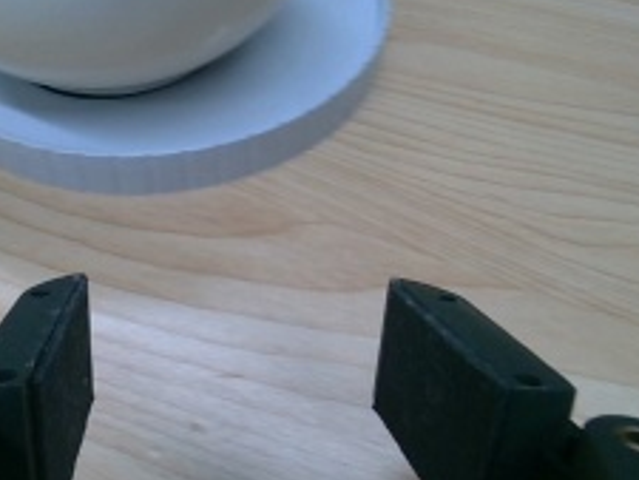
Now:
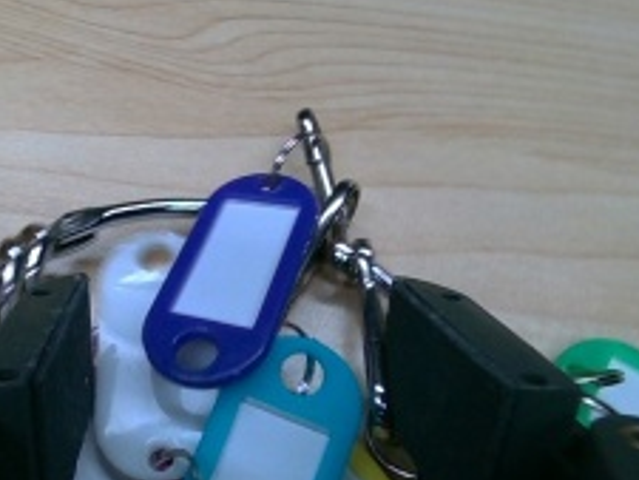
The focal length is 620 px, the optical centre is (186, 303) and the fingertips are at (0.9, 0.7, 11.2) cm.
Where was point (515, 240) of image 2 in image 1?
out of view
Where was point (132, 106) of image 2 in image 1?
[626, 353]
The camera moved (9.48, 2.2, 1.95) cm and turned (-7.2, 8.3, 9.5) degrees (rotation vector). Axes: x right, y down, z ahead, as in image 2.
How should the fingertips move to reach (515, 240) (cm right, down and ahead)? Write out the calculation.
In image 1: out of view, so can't triangulate
Depth by eye ≈ 12.6 cm
Right of the camera = (x − centre x) × depth / focal length = (515 − 186) × 12.6 / 620 = 6.7 cm
Down from the camera = (y − centre y) × depth / focal length = (240 − 303) × 12.6 / 620 = -1.3 cm
From the fingertips = (right, down, depth) − fingertips = (6.7, -1.3, 12.6) − (0.9, 0.7, 11.2) = (5.8, -2.0, 1.4) cm
If I closed now, would that point be between the fingertips? no
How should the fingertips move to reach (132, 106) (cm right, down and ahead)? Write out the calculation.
In image 1: (626, 353)
Lens distortion: small
Corrected for the turn = (626, 353) rotated by (7.2, -8.3, -9.5) degrees = (500, 214)
Disparity in x = 500 − 132 = 368 px
Pixels from centre = 500 − 186 = 314 px
Depth = (focal length × move right − pixels from centre × move ahead) / disparity = (620 × 9.48 − 314 × 1.95) / 368 = (5877.6 − 612.3) / 368 = 5265.3 / 368 = 14.3 cm
Right of the camera = (x − centre x) × depth / focal length = (132 − 186) × 14.3 / 620 = -1.2 cm
Down from the camera = (y − centre y) × depth / focal length = (106 − 303) × 14.3 / 620 = -4.5 cm
From the fingertips = (right, down, depth) − fingertips = (-1.2, -4.5, 14.3) − (0.9, 0.7, 11.2) = (-2.1, -5.2, 3.1) cm
If I closed now, would that point be between the fingertips? no
